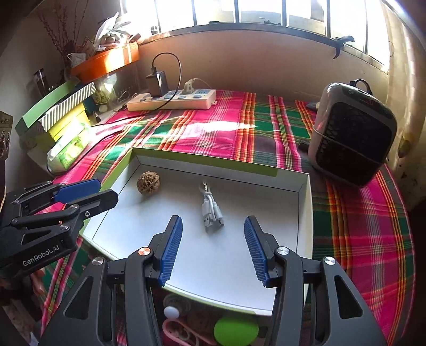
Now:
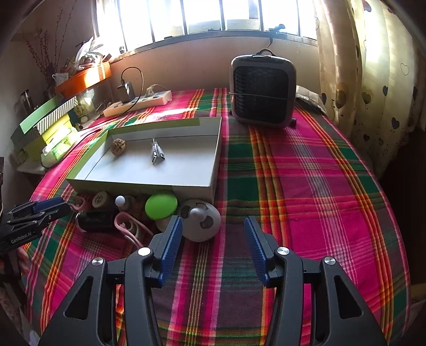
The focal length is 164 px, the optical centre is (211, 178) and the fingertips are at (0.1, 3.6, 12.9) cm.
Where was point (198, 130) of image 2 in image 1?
[271, 181]
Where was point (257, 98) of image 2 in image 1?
[346, 149]
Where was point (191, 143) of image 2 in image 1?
[260, 199]
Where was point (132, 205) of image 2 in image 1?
[188, 313]
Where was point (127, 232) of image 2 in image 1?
[181, 343]
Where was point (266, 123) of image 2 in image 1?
[347, 182]
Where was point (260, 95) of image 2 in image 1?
[353, 149]
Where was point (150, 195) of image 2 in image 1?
[217, 314]
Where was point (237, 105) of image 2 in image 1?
[320, 150]
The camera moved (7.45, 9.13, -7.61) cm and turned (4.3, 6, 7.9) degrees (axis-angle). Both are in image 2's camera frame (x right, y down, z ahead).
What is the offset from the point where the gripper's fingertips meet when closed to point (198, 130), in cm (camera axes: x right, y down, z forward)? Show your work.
In image 1: (271, 181)
Lens distortion: small
Corrected for the turn = (271, 181) rotated by (-4.3, -6, -7.9) degrees = (253, 186)
Shift in y = 186 - 130 = 56 px
Pixels from centre = 186 - 178 = 8 px
Depth = (focal length * move down - pixels from centre * move ahead) / shift = (164 * 9.13 - 8 * (-7.61)) / 56 = (1497.32 - (-60.88)) / 56 = 1558.2 / 56 = 27.8 cm
Right of the camera: about -2.4 cm
Down from the camera: about -8.5 cm
Offset = (right, down, depth) - fingertips = (-2.4, -8.5, 27.8) - (0.1, 3.6, 12.9) = (-2.5, -12.1, 14.9) cm
Would the fingertips close on that exact spot? no
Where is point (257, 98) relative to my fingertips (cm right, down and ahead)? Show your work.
In image 1: (346, 149)
Lens distortion: too large to triangulate
Estimated depth: about 24.4 cm
Right of the camera: about 7.6 cm
Down from the camera: about -13.5 cm
Offset = (right, down, depth) - fingertips = (7.6, -13.5, 24.4) - (0.1, 3.6, 12.9) = (7.5, -17.1, 11.5) cm
Would the fingertips close on that exact spot? no
